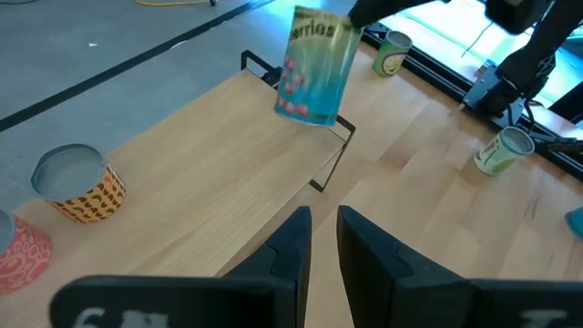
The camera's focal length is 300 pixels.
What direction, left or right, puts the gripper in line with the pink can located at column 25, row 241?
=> left
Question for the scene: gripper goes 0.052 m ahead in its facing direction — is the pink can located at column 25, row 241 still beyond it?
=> Yes.
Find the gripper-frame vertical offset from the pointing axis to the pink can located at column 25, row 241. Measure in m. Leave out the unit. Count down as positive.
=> 0.090
